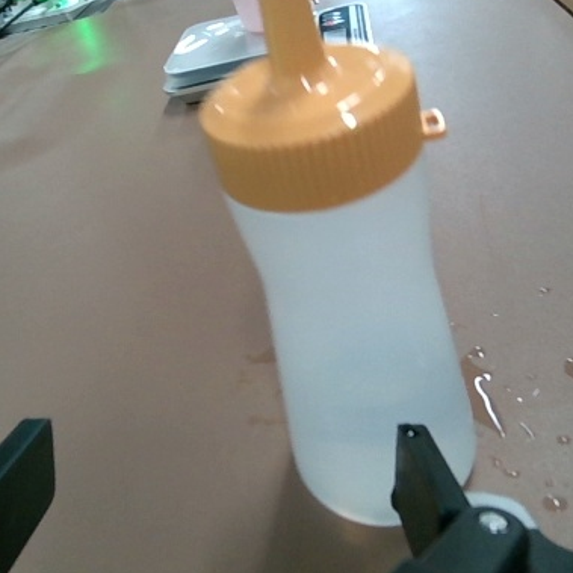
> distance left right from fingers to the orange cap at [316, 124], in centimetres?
right by 2.1 centimetres
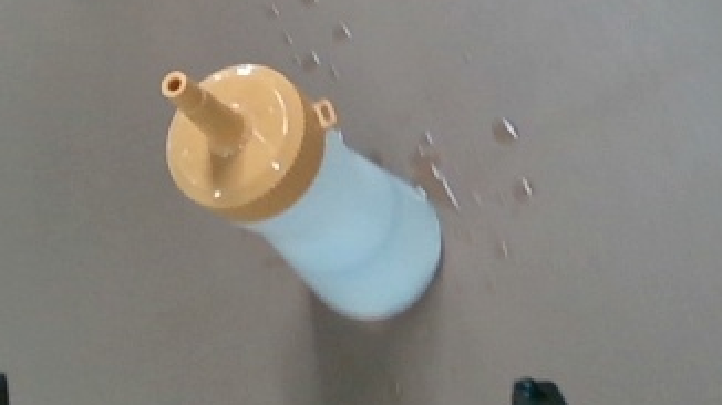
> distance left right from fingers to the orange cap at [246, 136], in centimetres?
left by 1.4 centimetres
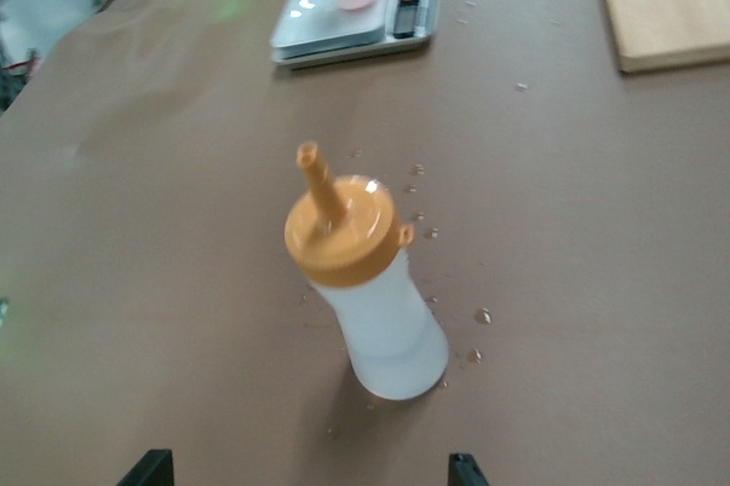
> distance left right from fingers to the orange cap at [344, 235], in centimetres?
right by 1.1 centimetres
